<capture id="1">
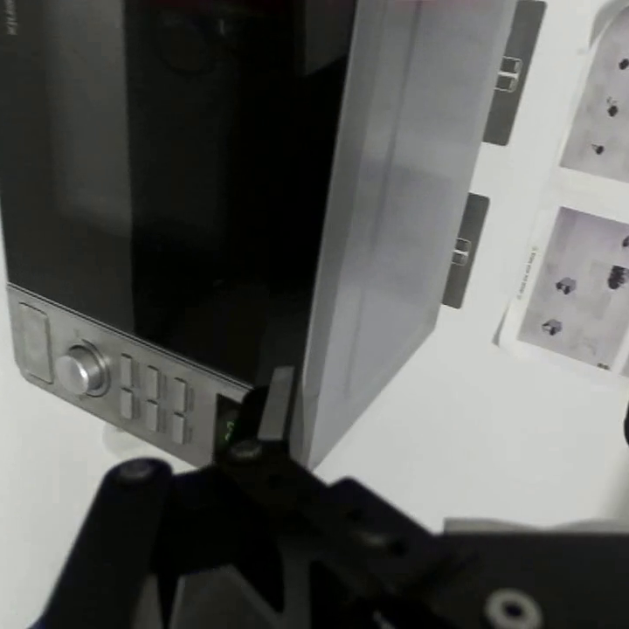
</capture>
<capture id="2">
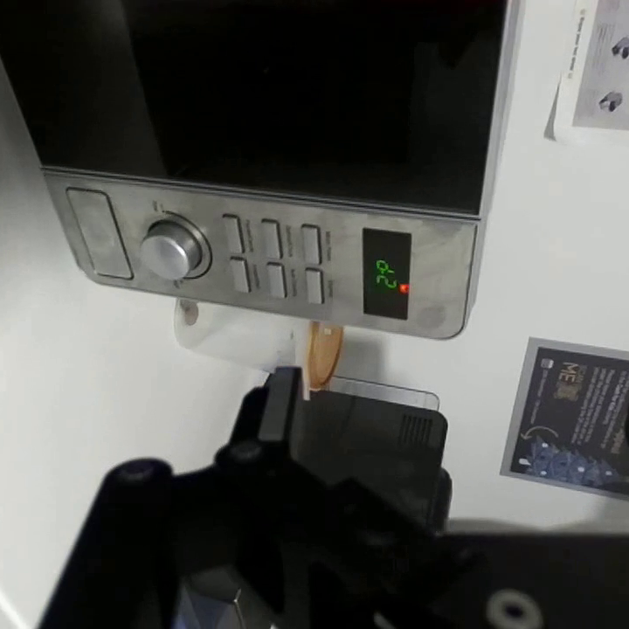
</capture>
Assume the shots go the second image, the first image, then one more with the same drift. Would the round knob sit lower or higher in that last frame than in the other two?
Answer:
lower
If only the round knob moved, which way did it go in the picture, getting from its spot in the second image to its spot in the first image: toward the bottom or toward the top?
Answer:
toward the bottom
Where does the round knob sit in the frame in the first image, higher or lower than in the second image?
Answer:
lower
